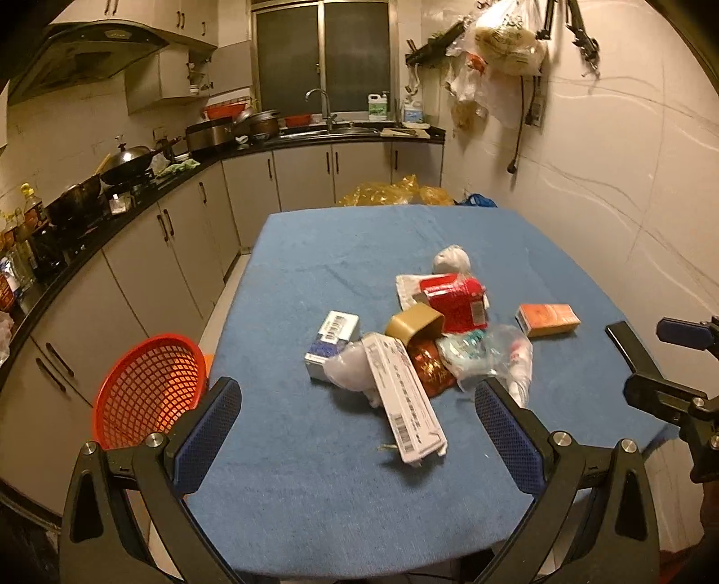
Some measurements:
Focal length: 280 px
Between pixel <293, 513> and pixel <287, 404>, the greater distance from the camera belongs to pixel <287, 404>.
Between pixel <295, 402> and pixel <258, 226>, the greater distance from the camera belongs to pixel <258, 226>.
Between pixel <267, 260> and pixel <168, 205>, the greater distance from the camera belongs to pixel <168, 205>.
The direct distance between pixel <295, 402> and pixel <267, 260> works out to 301 mm.
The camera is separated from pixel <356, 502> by 190 mm.
